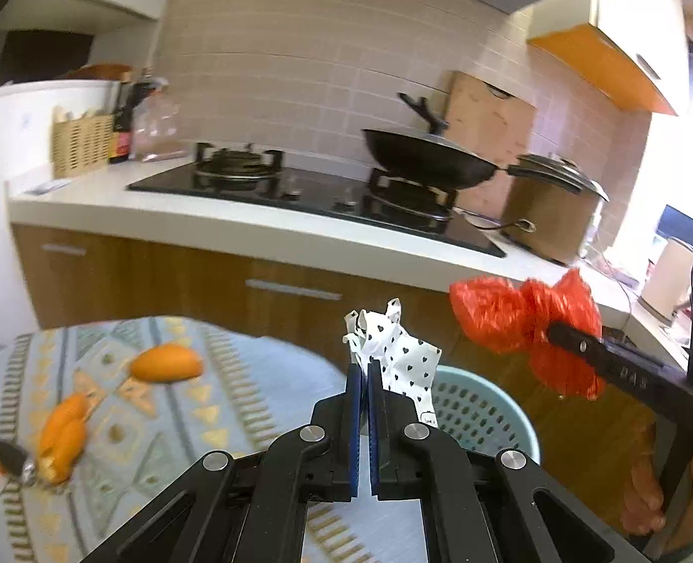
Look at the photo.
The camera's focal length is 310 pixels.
depth of the round table located at [225, 366] ... 30.7 cm
the pot located at [551, 210] camera range ... 58.9 cm
nearer item, pixel [288, 391] vs pixel [215, 132] ... pixel [288, 391]
depth of pixel [202, 312] ... 48.0 cm
camera proximity pixel [180, 335] vs the cutting board ... pixel [180, 335]
lidded wok (x, y) ... [431, 158]
